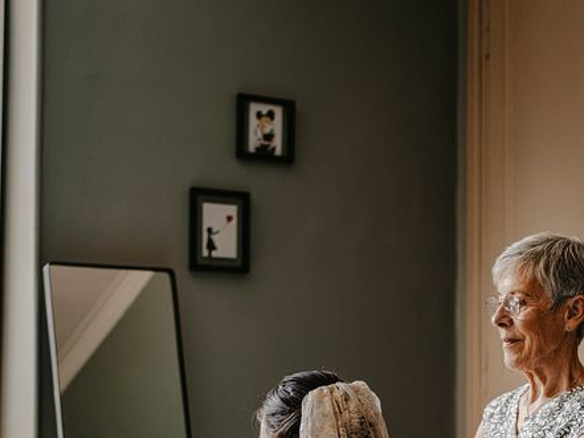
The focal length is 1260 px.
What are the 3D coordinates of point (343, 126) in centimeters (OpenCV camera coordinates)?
(18, -33, 445)

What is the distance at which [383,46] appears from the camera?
4562 mm

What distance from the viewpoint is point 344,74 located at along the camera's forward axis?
4468 mm

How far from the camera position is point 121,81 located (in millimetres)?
4000

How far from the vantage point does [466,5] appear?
4739mm

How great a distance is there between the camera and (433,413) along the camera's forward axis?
456 cm

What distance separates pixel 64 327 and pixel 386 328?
49.5 inches

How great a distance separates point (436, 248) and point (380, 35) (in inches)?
31.6

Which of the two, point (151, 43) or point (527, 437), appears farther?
point (151, 43)

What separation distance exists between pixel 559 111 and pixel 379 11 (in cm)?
77

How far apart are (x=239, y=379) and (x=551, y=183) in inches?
48.9

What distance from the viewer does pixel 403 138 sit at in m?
4.58

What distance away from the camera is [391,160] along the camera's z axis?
4545 mm

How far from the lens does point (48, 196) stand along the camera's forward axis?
384cm

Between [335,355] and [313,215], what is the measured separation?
0.49 metres

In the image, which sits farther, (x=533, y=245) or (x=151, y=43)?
(x=151, y=43)

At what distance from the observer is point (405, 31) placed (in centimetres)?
462

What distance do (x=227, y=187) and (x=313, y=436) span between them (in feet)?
6.29

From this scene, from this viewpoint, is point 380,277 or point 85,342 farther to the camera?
point 380,277

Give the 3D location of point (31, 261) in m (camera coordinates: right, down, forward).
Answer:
(-0.78, 0.13, 3.79)

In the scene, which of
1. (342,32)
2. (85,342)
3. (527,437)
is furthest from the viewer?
(342,32)

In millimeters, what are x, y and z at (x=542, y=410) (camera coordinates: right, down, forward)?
(545, 418, 2760)

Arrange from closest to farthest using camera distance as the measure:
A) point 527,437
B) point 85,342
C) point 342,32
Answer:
point 527,437, point 85,342, point 342,32
